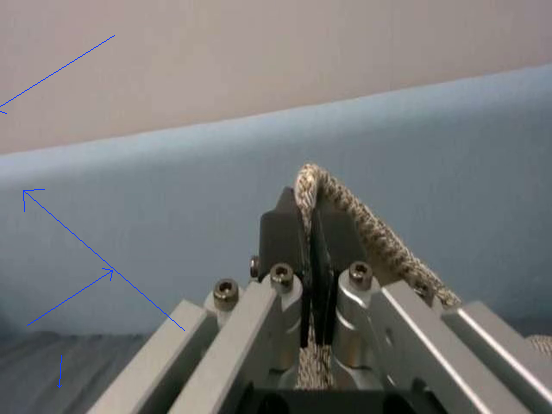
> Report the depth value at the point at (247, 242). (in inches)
24.6 inches.
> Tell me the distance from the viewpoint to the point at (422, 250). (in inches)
22.9 inches.
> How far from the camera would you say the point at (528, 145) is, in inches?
19.7 inches.
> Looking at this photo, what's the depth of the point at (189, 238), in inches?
25.2 inches.
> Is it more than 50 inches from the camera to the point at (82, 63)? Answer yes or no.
No.
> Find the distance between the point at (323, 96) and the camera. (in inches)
26.1 inches.
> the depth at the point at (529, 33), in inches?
22.9 inches.
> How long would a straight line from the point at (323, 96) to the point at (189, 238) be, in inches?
15.7 inches.
